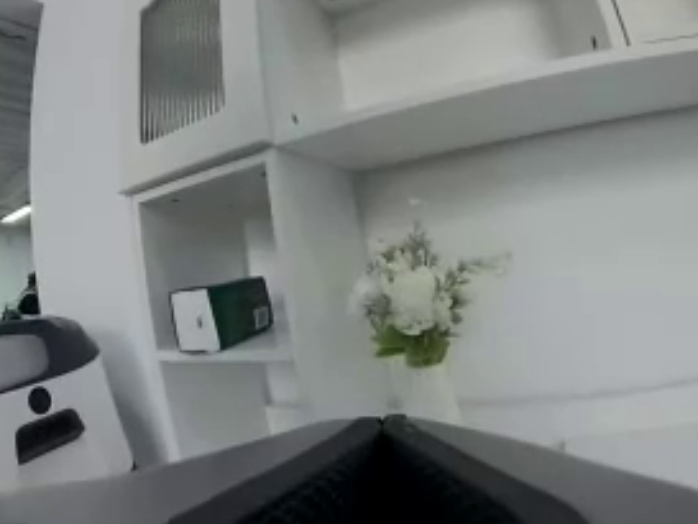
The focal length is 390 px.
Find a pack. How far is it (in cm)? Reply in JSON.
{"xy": [218, 315], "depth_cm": 48.1}
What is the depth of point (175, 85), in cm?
49.4
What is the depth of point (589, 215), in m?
0.544
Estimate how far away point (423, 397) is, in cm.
43.4
